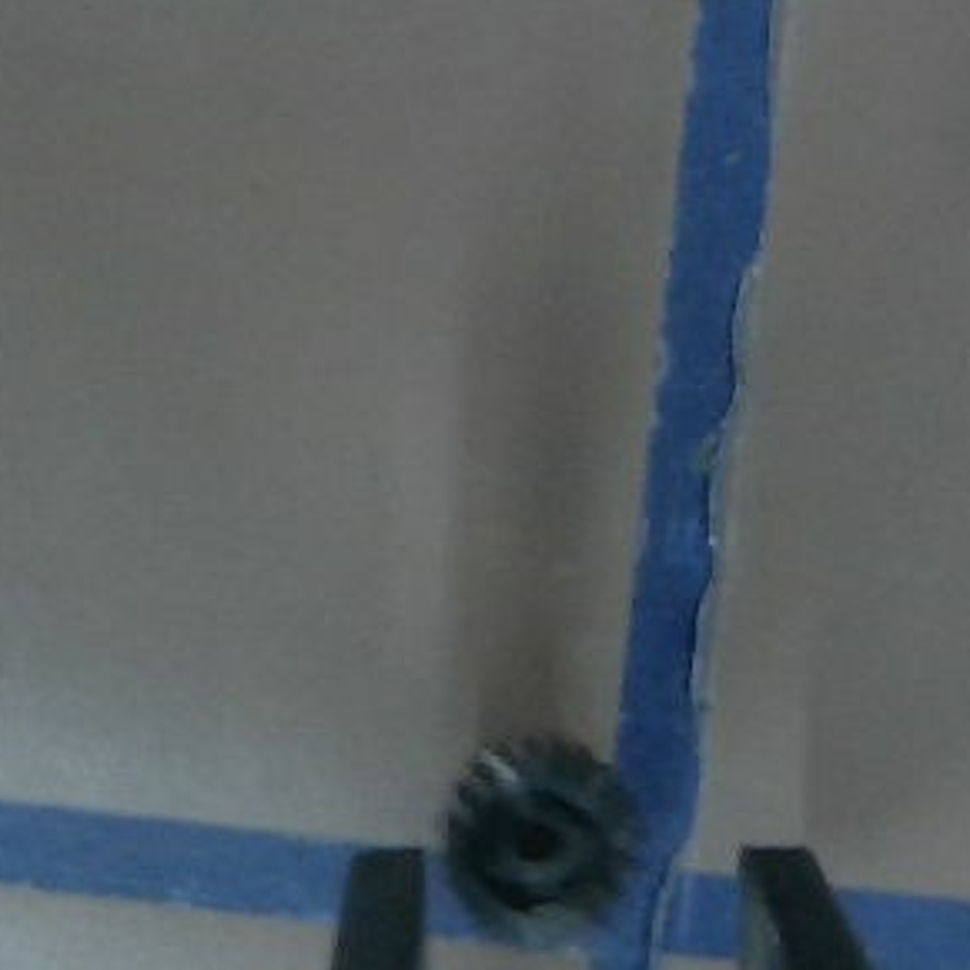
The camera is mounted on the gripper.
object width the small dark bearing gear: 2.1 cm
